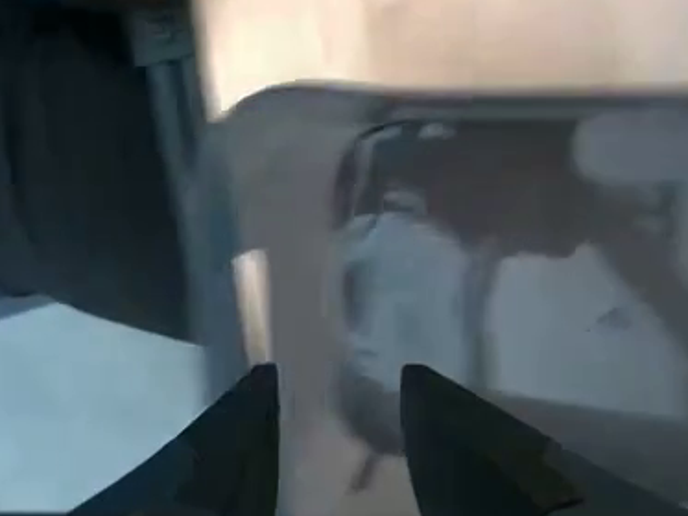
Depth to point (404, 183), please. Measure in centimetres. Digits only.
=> 20.1
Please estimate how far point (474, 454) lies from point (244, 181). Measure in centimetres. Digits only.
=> 15.7
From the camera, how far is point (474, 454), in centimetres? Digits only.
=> 7.8
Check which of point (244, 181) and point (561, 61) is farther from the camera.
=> point (244, 181)
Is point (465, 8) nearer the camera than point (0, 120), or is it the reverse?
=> point (465, 8)
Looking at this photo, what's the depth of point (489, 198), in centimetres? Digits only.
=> 19.5
